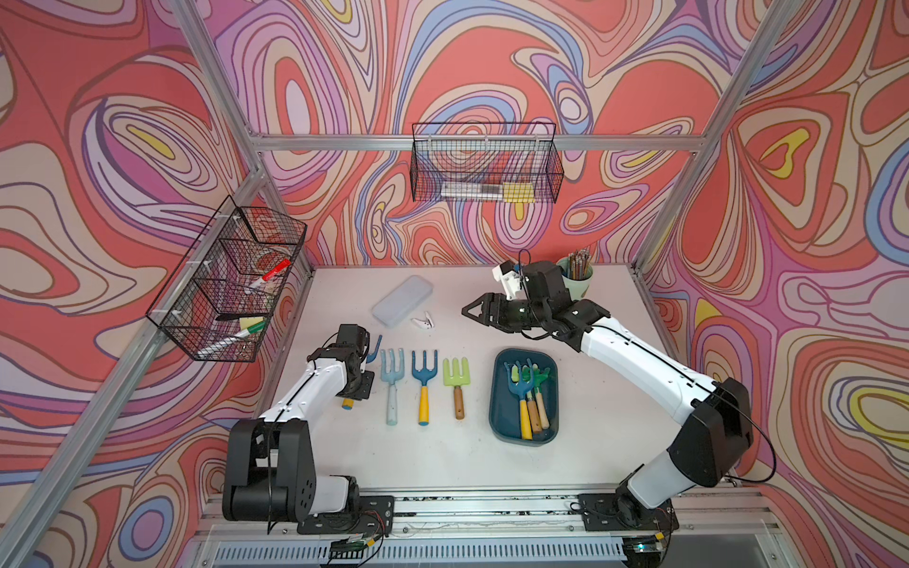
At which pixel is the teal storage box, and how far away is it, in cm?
(504, 420), 87.0 cm
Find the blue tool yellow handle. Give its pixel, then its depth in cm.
(521, 387), 92.6 cm
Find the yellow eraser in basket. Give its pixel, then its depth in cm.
(520, 189), 92.6 cm
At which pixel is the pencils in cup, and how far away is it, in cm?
(579, 260), 99.5 cm
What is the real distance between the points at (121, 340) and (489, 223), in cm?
93.1
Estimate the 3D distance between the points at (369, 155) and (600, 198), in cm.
69.1
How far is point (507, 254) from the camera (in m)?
1.249
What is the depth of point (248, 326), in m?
0.731
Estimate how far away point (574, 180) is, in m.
1.033
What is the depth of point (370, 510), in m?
0.747
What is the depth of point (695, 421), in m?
0.425
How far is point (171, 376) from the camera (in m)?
0.681
